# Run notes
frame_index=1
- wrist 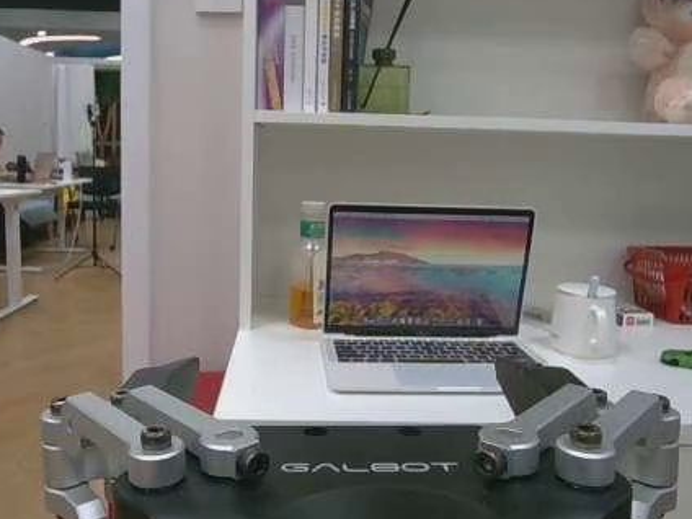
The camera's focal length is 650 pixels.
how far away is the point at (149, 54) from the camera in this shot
roughly 3.8 ft
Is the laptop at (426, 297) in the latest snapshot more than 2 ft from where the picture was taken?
yes
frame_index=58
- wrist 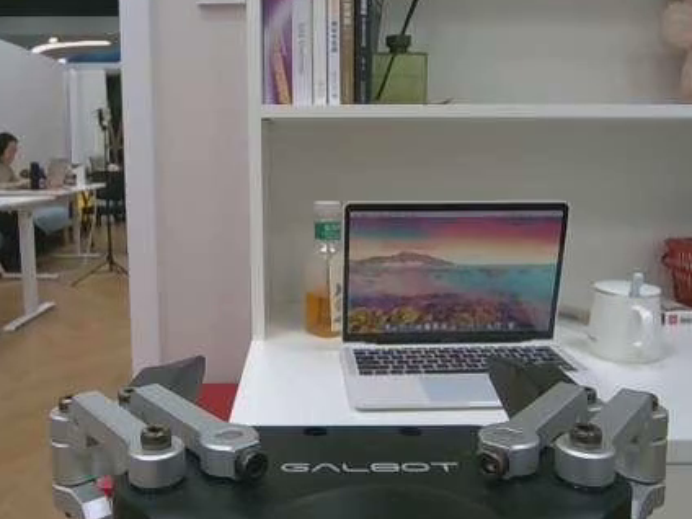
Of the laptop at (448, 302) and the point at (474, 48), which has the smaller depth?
the laptop at (448, 302)
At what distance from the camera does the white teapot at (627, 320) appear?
roughly 2.8 ft
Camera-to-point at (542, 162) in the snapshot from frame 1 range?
roughly 4.1 ft
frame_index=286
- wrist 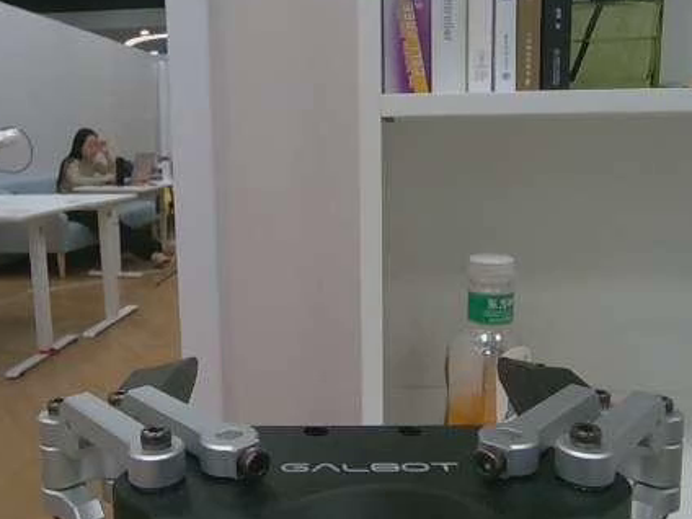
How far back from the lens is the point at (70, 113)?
roughly 19.5 ft
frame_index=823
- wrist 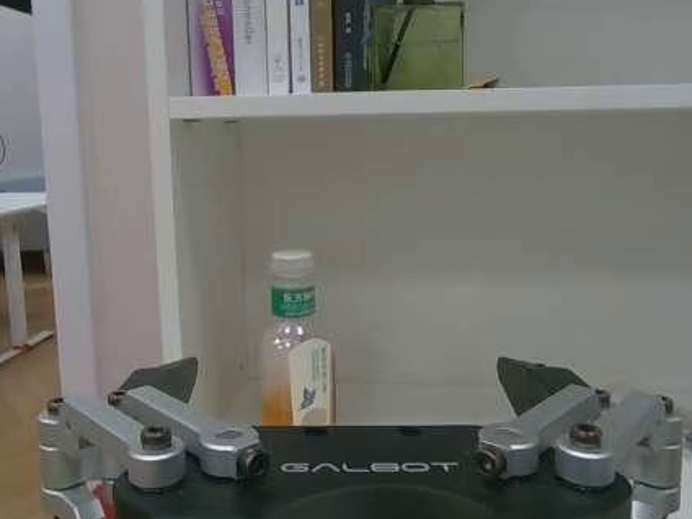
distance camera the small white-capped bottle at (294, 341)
roughly 1.9 ft
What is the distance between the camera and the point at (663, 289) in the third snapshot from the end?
roughly 4.0 ft
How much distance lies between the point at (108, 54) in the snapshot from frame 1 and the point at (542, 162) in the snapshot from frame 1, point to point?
roughly 19.7 ft
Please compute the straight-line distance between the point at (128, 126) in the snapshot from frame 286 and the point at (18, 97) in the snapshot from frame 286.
roughly 5.2 ft
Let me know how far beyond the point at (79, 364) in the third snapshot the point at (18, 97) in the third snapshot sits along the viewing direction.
roughly 6.8 ft
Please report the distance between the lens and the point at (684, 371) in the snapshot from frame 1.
roughly 3.0 ft
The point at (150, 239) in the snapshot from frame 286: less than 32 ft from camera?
yes
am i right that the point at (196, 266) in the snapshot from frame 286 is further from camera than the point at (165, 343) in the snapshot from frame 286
no
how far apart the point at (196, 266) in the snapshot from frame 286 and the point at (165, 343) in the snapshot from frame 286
roughly 8.9 ft
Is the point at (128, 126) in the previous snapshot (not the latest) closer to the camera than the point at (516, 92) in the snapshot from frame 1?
no
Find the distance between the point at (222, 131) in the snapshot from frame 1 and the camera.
roughly 4.0 ft
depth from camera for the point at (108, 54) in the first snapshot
roughly 20.5 ft
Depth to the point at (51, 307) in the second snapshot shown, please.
roughly 13.6 ft
